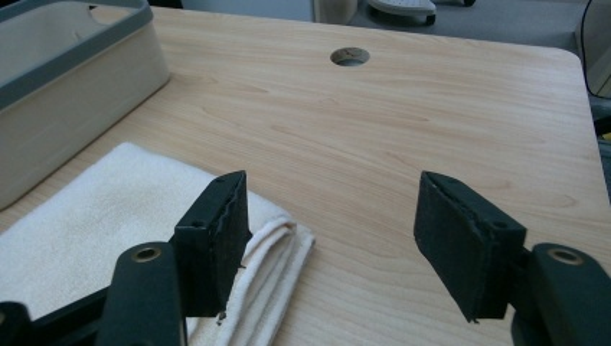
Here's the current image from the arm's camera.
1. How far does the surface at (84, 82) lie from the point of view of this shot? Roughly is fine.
29 centimetres, roughly.
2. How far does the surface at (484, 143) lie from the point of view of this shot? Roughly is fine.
27 centimetres, roughly.
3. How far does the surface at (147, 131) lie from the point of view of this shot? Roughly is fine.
33 centimetres, roughly.
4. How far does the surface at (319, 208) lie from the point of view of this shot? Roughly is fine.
24 centimetres, roughly.
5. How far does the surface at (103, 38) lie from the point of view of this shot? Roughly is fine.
29 centimetres, roughly.
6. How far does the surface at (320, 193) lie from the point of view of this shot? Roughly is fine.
25 centimetres, roughly.
